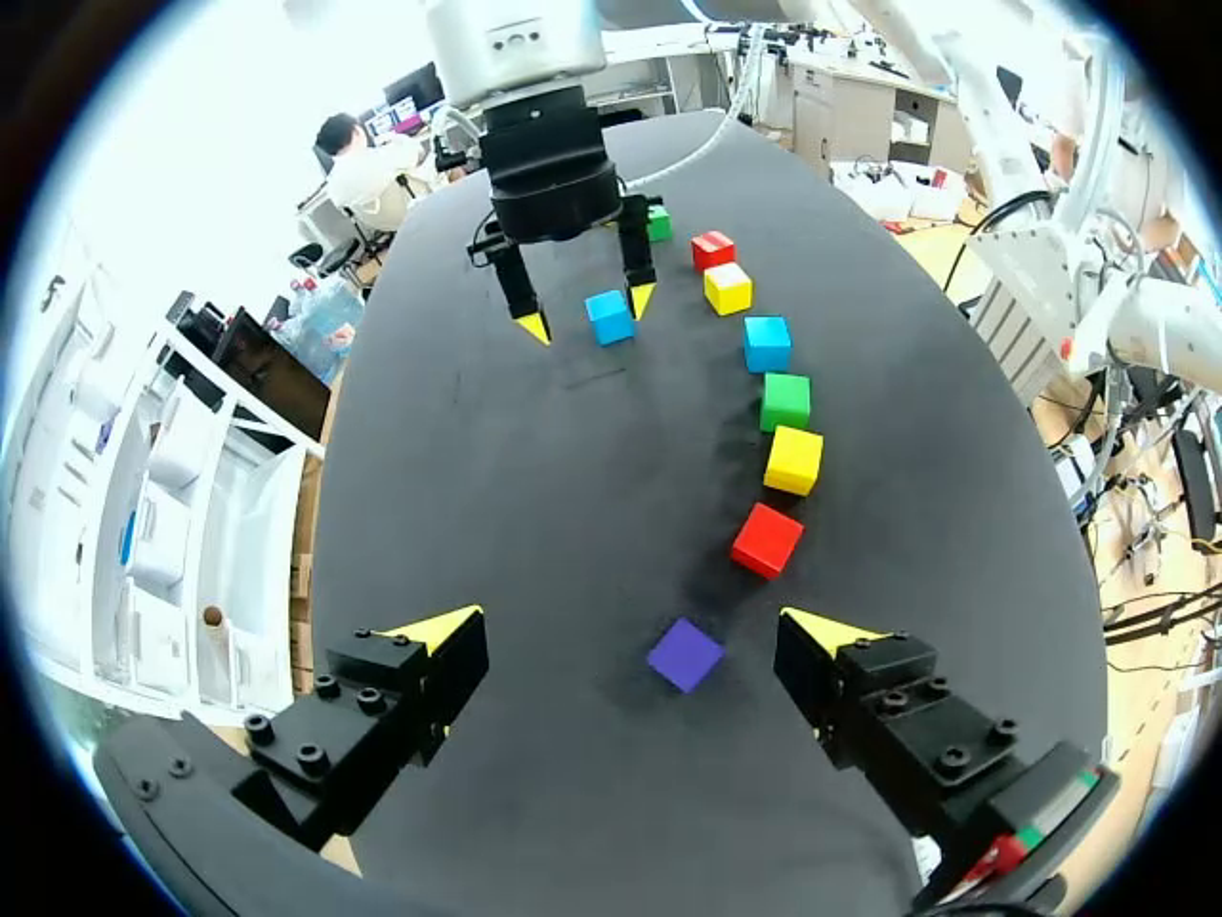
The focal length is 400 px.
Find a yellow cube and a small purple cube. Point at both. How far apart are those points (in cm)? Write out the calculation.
Yellow cube: pixel (795, 457), depth ≈ 22.5 cm
Small purple cube: pixel (684, 654), depth ≈ 19.2 cm
Difference in the image plane ≈ 12.4 cm
Depth difference = 22.5 − 19.2 = 3.3 cm
Total distance = √(difference in the image plane² + depth difference²) = √(12.4² + 3.3²) = 12.8 cm
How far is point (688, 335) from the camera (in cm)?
31.7
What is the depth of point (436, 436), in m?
0.324
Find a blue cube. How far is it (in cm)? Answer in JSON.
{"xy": [608, 314], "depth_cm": 30.3}
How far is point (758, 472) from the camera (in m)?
0.256
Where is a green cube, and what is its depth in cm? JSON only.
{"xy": [787, 392], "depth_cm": 24.5}
